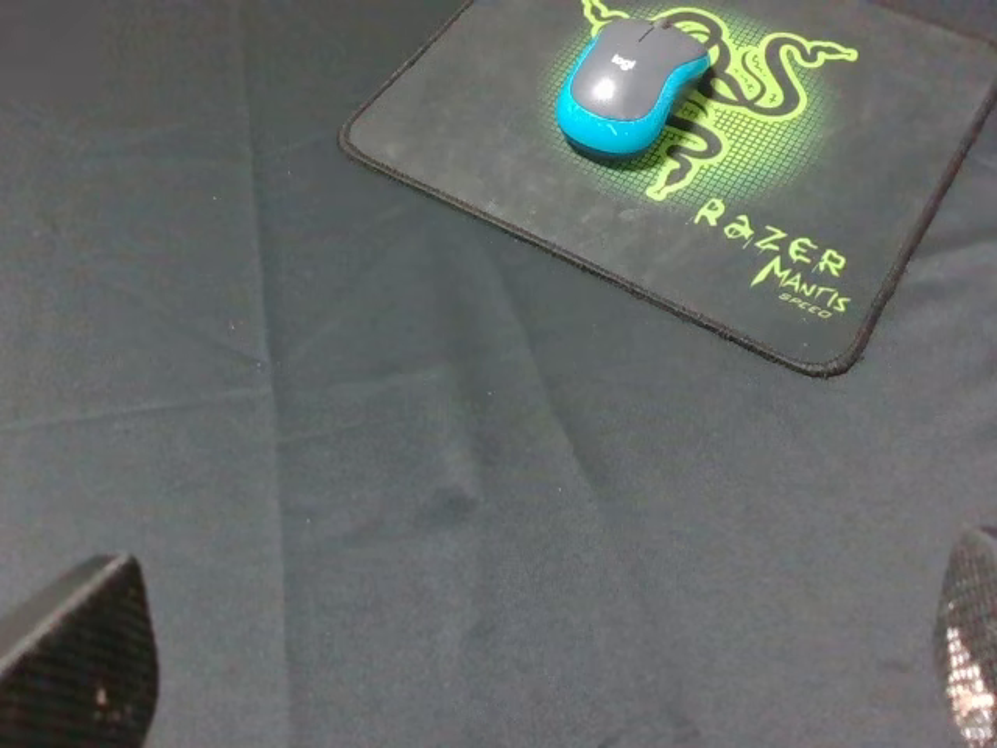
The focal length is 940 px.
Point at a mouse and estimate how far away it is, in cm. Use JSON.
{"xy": [631, 74], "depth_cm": 44.5}
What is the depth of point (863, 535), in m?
0.363
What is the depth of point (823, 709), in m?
0.328
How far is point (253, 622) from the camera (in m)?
0.340
